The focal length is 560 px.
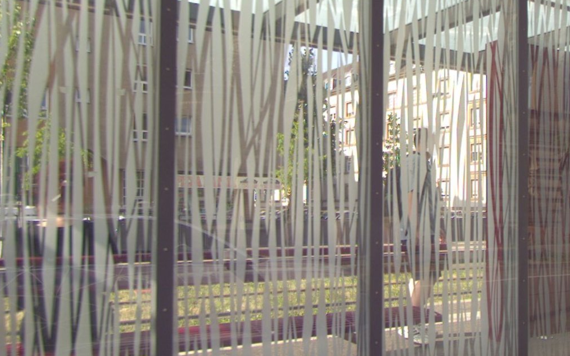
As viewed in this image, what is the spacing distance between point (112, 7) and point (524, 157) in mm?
2923

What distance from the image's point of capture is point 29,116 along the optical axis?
8.11 ft

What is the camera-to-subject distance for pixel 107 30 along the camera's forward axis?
104 inches

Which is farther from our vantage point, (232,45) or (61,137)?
(232,45)

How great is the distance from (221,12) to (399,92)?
1140 millimetres

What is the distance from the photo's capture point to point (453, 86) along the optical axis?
3.50 m

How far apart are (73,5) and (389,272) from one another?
2135 mm

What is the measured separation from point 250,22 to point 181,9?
0.35 metres

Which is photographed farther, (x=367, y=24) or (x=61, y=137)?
(x=367, y=24)

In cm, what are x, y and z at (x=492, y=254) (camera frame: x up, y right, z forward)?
(-52, 146, 380)

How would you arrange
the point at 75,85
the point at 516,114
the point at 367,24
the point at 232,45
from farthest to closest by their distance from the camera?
the point at 516,114 → the point at 367,24 → the point at 232,45 → the point at 75,85

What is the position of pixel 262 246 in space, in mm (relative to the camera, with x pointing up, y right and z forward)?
(-359, -116, 3046)

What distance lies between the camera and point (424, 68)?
135 inches

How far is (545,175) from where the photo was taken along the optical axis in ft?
13.2

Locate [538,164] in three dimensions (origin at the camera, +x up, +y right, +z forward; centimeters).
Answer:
(10, 187, 397)

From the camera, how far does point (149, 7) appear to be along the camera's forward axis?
2.67m

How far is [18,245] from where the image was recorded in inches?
103

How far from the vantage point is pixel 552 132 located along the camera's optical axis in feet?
13.4

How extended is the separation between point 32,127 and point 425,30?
2.29m

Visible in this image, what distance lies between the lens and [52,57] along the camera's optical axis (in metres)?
2.55

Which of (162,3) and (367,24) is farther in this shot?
(367,24)

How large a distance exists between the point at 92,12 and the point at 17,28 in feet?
1.03

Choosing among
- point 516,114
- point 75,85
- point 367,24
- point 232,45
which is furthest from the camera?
point 516,114
